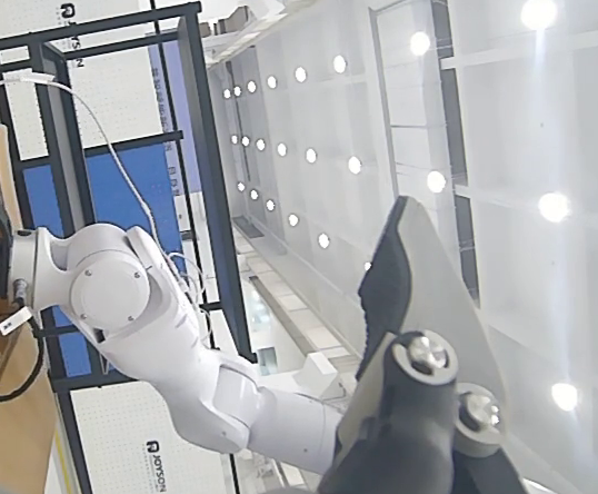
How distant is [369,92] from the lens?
605.4 centimetres

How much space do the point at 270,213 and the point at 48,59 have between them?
6289 mm

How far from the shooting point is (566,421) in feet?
17.754

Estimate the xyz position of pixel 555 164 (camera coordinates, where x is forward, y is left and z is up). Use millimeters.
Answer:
(4967, -2036, 693)

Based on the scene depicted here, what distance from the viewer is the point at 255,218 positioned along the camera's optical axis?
23.952 ft

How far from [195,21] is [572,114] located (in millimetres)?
4401

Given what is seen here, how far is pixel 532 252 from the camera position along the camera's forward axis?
5308 mm

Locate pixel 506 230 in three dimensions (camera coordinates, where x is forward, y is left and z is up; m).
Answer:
(5.441, -1.800, 0.166)

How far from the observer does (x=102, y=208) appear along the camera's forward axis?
323.2 centimetres

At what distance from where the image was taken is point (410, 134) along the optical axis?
5967 mm

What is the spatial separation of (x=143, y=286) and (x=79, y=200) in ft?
2.902

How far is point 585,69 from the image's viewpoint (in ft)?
15.080

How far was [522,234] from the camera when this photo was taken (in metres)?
5.334

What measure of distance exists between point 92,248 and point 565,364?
5.504 meters

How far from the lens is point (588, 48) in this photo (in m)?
4.534

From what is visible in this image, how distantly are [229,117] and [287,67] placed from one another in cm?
97.4

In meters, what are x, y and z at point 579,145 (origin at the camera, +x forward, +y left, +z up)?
(4.791, -2.147, 0.813)
